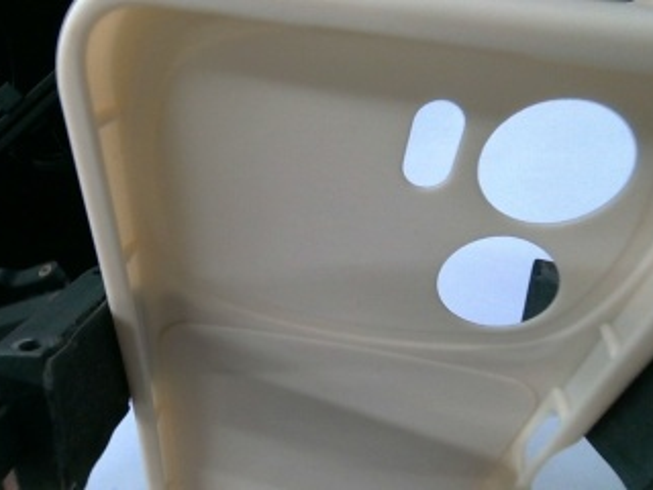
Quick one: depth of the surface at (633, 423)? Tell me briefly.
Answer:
About 7.6 cm from the camera.
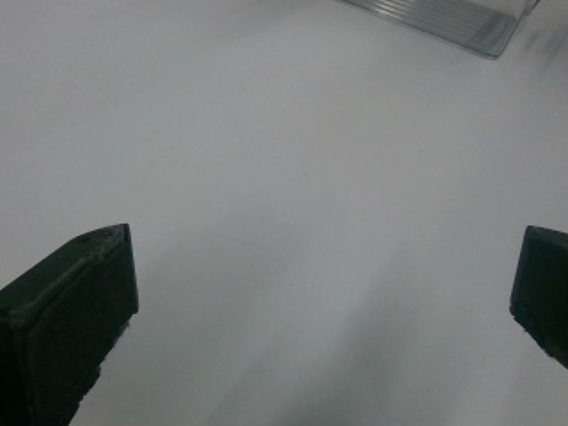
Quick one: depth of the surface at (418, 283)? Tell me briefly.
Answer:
About 17.1 cm from the camera.
